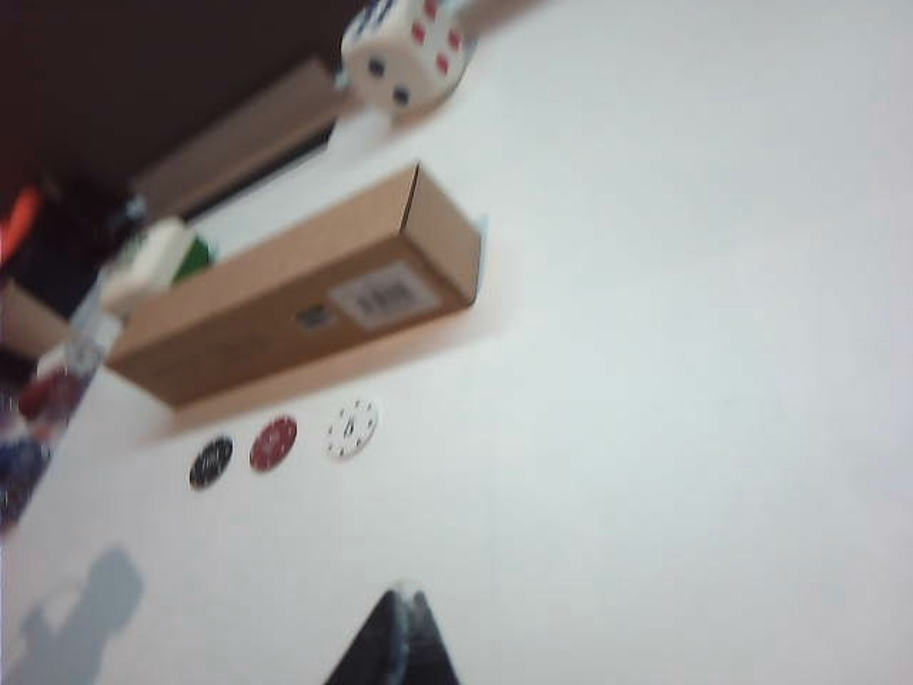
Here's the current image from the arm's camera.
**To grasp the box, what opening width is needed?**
8.8 centimetres.

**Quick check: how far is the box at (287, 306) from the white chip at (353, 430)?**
9.1 centimetres.

